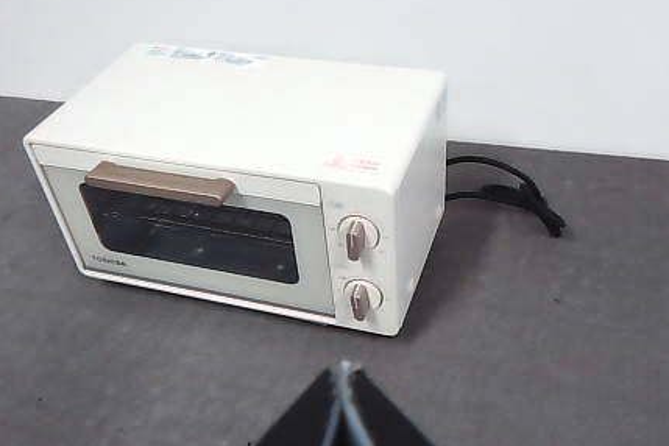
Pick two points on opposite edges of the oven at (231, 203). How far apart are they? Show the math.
True span ≈ 26.1 cm
Opposite edges: (222, 301), (246, 54)
Apparent span = √((246 − 222)² + (301 − 54)²) = 248 px
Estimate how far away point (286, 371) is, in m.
0.685
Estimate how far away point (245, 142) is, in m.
0.623
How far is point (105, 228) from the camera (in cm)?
70.9
